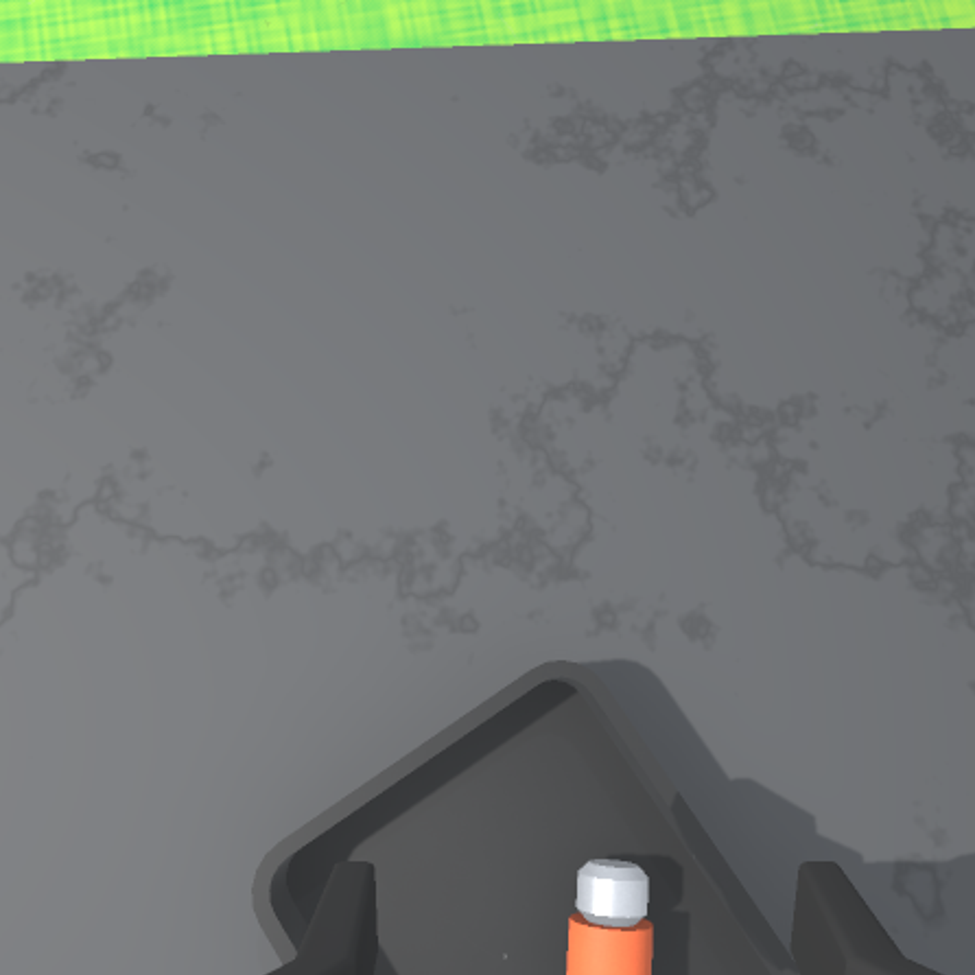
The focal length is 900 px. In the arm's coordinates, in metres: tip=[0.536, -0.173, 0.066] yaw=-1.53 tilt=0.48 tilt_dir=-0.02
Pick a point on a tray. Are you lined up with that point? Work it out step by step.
Tray: pixel (512, 884)
Spot straight below the gripper: (537, 829)
Gap right in the image ≈ -0.007 m
Gap up in the image ≈ -0.015 m
Image right, in the arm's axes = (cos(yaw), sin(yaw)) = (cos(-1.53), sin(-1.53)) = (0.041, -0.999)
Image up, in the arm's axes = (-sin(yaw), cos(yaw)) = (0.999, 0.041)
Move = gap right · image right + gap up · image up = -0.007 · (0.041, -0.999) + (-0.015) · (0.999, 0.041) = (-0.015, 0.006) m
Target = tip + move = (0.536, -0.173) + (-0.015, 0.006) = (0.521, -0.167) m
Length of the move = √((-0.015)² + 0.006²) = 0.016 m
Lined up (within 0.02 m)? 0.016 < 0.02, so yes
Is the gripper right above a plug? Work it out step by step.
Plug: pixel (608, 958)
Spot straight below the gripper: (537, 829)
Gap right in the image ≈ 0.016 m
Gap up in the image ≈ -0.028 m
Image right, in the arm's axes = (cos(yaw), sin(yaw)) = (cos(-1.53), sin(-1.53)) = (0.041, -0.999)
Image up, in the arm's axes = (-sin(yaw), cos(yaw)) = (0.999, 0.041)
Move = gap right · image right + gap up · image up = 0.016 · (0.041, -0.999) + (-0.028) · (0.999, 0.041) = (-0.027, -0.017) m
Target = tip + move = (0.536, -0.173) + (-0.027, -0.017) = (0.509, -0.190) m
Length of the move = √((-0.027)² + (-0.017)²) = 0.032 m
Lined up (within 0.02 m)? 0.032 ≥ 0.02, so no
